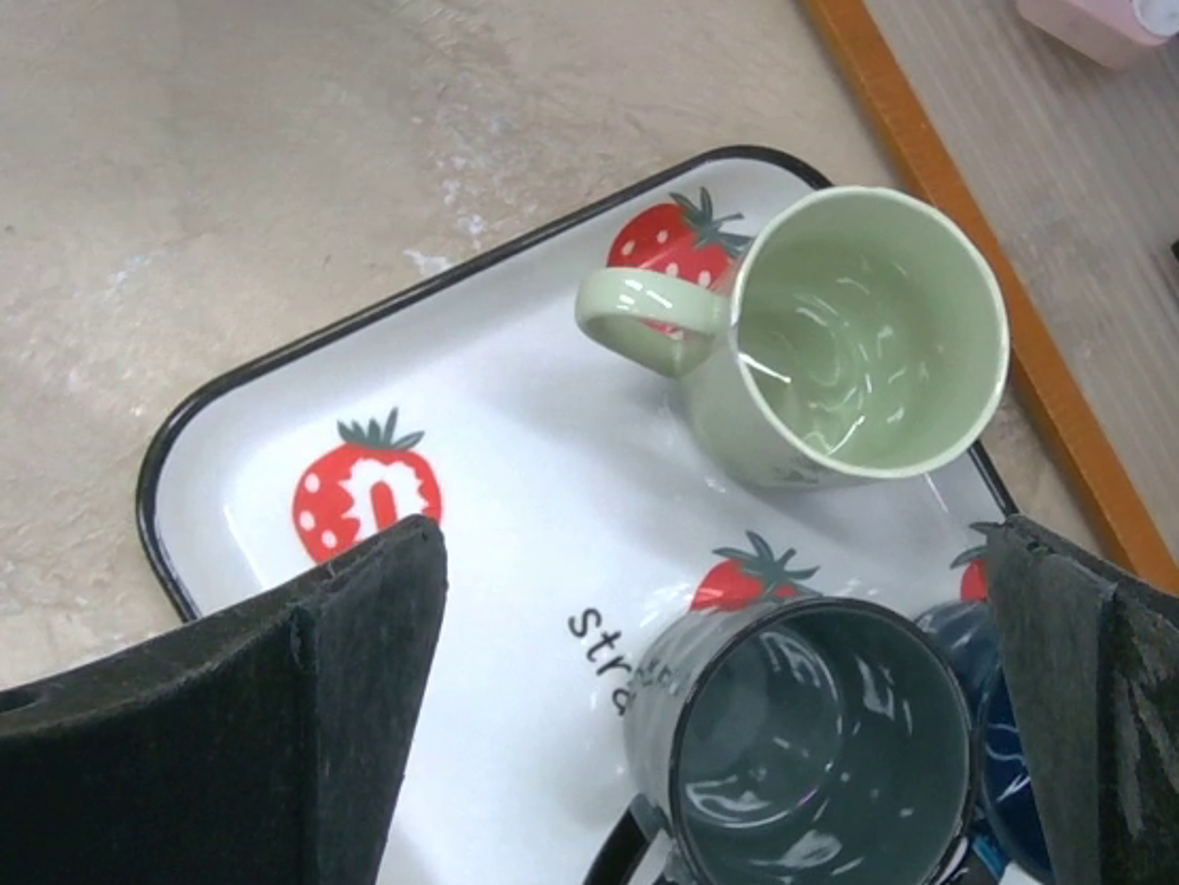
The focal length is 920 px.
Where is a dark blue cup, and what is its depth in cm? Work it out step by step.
Location: (961, 625)
Endpoints: (950, 602), (1016, 864)
Apparent span = sqrt((1016 - 950)**2 + (864 - 602)**2) = 270 px
True span ~ 8.7 cm
Depth = focal length * true span / apparent span = 920 * 8.7 / 270 = 29.6 cm
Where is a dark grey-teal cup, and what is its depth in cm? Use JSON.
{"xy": [798, 716], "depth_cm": 32.7}
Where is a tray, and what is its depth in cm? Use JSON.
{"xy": [599, 525], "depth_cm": 32.4}
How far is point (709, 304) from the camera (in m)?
0.264
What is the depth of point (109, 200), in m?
0.295
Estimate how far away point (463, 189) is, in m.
0.329
